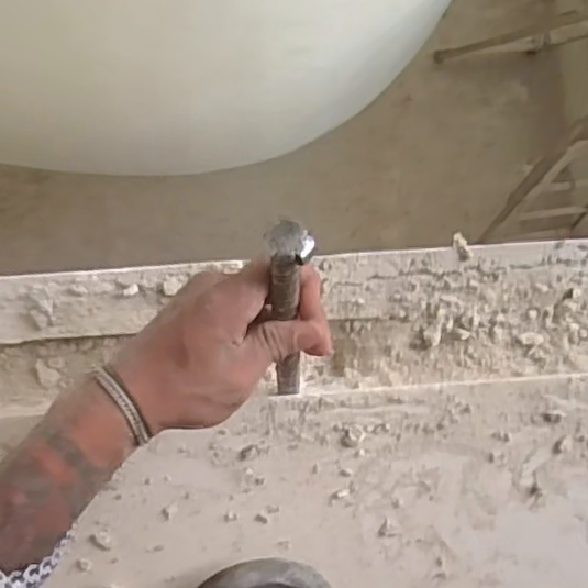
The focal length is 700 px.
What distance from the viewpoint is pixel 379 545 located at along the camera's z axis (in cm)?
50.3

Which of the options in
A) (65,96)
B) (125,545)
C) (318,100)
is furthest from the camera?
(318,100)

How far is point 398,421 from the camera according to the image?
50.8 cm

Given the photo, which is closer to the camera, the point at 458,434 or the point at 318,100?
the point at 458,434

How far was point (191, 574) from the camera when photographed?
0.493 m

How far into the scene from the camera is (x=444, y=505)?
1.665ft

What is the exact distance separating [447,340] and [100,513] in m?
0.288

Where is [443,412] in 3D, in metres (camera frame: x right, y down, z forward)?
(0.110, 0.087, 0.512)

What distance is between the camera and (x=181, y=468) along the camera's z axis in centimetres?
49.6

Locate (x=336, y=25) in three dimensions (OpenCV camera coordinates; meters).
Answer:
(0.099, -0.621, 1.623)

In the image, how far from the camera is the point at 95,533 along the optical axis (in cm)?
48.7

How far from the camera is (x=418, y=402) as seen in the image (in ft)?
1.674

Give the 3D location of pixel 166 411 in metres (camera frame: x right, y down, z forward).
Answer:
(-0.070, 0.064, 0.380)

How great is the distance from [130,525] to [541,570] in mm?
301

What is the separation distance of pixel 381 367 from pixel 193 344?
0.207 m

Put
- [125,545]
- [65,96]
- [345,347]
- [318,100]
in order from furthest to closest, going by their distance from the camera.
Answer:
[318,100]
[65,96]
[345,347]
[125,545]

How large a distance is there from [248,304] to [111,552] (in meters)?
0.228

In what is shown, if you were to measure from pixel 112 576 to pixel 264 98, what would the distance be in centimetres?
140.6

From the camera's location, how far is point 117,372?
38.4cm

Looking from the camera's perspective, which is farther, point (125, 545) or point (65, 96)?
point (65, 96)

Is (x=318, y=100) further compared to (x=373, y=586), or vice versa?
(x=318, y=100)

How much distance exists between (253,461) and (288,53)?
4.294ft

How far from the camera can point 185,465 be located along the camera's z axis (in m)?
0.496
